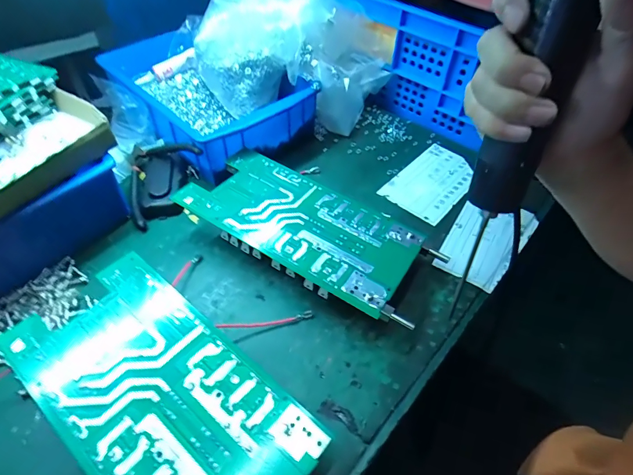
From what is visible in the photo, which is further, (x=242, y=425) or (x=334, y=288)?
(x=334, y=288)

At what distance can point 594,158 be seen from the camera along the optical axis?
0.779 feet

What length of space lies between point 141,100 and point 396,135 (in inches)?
14.69

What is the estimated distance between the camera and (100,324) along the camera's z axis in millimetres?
334

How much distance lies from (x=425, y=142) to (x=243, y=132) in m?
0.278

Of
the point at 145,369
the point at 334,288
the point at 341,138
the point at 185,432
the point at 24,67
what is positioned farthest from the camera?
the point at 341,138

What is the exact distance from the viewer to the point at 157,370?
1.023 feet

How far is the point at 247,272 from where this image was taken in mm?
430

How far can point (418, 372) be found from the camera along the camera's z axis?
35.9cm

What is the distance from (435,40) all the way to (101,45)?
1.197 m

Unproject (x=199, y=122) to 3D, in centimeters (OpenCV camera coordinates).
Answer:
(-17.9, -17.6, 58.9)

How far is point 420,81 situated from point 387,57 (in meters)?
0.067

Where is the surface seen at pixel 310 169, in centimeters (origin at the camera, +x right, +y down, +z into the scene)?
(-0.9, -9.6, 54.1)

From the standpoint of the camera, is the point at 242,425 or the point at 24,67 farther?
the point at 24,67

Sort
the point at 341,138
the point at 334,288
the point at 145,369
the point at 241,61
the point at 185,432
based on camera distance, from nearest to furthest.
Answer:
1. the point at 185,432
2. the point at 145,369
3. the point at 334,288
4. the point at 241,61
5. the point at 341,138

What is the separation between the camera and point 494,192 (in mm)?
238

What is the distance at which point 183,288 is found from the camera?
0.412 m

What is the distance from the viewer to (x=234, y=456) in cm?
27.5

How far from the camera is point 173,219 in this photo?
47.6cm

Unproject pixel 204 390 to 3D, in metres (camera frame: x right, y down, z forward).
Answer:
(-0.088, 0.120, 0.303)

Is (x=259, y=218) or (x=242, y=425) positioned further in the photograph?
(x=259, y=218)

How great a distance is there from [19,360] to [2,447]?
7.2 centimetres

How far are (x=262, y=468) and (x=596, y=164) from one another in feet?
0.986
